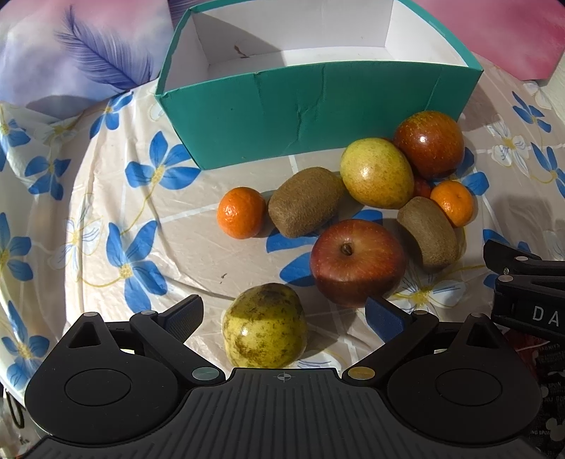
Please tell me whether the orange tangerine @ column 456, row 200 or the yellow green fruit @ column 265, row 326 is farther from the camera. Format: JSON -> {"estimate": "orange tangerine"}
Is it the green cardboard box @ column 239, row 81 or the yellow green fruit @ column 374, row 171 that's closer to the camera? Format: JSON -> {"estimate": "green cardboard box"}
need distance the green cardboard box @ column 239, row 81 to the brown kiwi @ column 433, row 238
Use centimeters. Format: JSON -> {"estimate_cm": 18.9}
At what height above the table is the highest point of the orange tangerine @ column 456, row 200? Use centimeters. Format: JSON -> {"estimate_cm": 3.2}
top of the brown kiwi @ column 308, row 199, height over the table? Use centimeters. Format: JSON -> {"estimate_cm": 3.8}
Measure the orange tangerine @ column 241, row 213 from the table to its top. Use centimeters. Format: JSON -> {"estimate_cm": 4.3}
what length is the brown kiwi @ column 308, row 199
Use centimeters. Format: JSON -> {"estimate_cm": 6.5}
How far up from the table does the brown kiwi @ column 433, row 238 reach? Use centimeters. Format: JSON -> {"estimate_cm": 3.3}
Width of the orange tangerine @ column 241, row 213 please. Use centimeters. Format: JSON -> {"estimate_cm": 3.7}
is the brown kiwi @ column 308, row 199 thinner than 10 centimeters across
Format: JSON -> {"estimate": true}
